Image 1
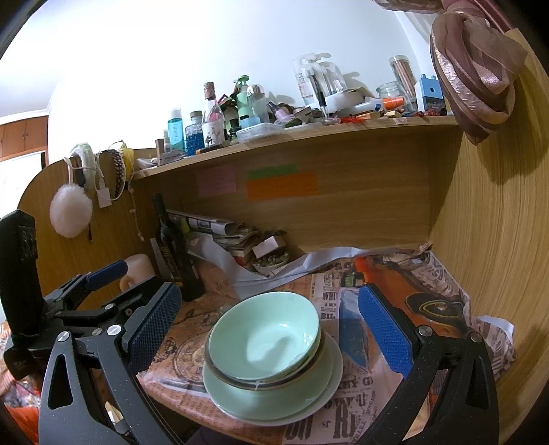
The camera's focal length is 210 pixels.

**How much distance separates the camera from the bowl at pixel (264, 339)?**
The depth is 10.8 inches.

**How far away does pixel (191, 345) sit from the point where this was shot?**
Roughly 13.3 inches from the viewpoint.

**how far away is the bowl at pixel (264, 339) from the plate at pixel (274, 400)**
That's roughly 3.8 inches.

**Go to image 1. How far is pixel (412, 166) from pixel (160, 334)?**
approx 23.1 inches

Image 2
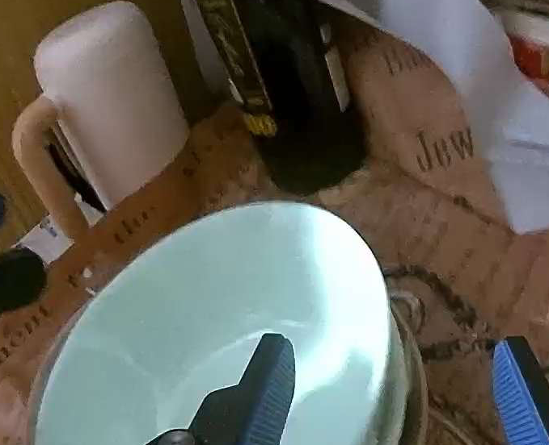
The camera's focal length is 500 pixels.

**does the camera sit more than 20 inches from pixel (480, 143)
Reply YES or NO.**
NO.

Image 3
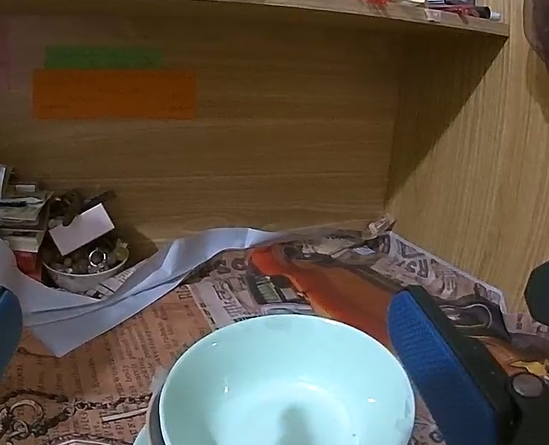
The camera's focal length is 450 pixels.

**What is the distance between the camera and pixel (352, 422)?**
I'd estimate 10.6 inches.

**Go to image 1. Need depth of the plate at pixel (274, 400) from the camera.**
7.7 inches, roughly.

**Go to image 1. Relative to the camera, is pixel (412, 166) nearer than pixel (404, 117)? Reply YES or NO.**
NO.

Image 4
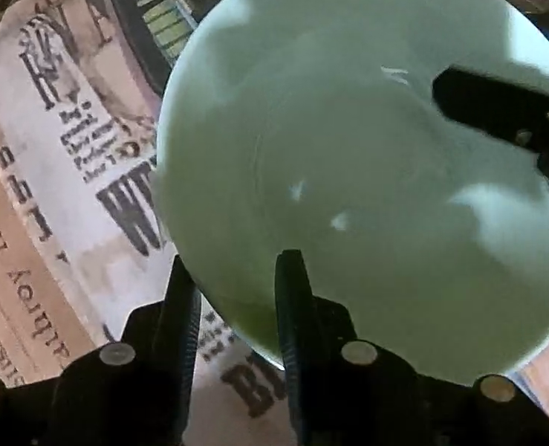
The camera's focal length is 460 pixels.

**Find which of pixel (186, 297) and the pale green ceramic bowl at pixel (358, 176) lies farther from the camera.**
Looks like the pale green ceramic bowl at pixel (358, 176).

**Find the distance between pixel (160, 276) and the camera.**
The depth is 6.0 inches.

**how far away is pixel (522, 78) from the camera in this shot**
Looks like 5.7 inches.

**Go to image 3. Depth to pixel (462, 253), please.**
It's about 22.0 inches away.

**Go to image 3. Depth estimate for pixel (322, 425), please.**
That's 10.8 inches.

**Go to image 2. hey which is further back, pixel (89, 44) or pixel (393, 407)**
Pixel (89, 44) is further.

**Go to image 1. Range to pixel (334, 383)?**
It's about 7.8 inches away.

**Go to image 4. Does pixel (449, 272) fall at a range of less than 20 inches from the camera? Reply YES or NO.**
YES.

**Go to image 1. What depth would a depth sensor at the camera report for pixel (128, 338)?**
2.4 inches or so.

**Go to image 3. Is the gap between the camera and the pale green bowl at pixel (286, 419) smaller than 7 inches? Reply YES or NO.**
NO.

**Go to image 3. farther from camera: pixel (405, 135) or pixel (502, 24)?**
Pixel (405, 135) is further.

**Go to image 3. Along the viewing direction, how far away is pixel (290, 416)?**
11.0 inches, roughly.

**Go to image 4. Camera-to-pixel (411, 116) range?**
The depth is 6.7 inches.

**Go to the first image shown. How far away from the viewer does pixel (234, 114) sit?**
That's 19.4 inches.

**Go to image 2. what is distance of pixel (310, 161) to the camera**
Depth: 12.4 inches.

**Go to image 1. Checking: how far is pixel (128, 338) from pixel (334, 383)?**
About 9.5 inches.

